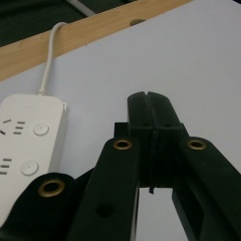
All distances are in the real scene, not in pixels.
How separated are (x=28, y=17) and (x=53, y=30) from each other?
1.368 metres

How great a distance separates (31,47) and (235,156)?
0.356m

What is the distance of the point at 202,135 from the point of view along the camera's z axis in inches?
10.86

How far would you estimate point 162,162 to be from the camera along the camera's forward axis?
0.086 m

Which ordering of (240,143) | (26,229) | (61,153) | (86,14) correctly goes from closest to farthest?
(26,229) → (61,153) → (240,143) → (86,14)

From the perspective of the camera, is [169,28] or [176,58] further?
[169,28]

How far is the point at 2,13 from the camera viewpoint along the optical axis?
1.526 metres

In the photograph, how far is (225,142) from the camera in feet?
0.892

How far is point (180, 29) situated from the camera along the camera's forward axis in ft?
1.383

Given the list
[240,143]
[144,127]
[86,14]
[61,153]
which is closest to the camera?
[144,127]

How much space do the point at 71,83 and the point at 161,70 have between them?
14.1cm

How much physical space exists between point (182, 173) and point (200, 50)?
0.363m

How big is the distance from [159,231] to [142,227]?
17 mm

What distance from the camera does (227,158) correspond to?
0.845 feet

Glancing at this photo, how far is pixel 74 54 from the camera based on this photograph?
0.351m

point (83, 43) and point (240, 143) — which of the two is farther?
point (83, 43)

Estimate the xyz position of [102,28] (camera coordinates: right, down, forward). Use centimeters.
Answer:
(-3.4, -18.1, 42.7)

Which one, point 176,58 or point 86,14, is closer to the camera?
point 176,58

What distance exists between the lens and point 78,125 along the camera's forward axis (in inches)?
10.75

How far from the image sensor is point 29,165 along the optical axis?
199 millimetres

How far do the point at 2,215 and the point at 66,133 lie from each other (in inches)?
4.40

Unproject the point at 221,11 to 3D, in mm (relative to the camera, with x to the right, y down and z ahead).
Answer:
(229, -247, 480)

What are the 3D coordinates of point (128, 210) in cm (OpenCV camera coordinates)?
(0.2, 2.1, 5.1)
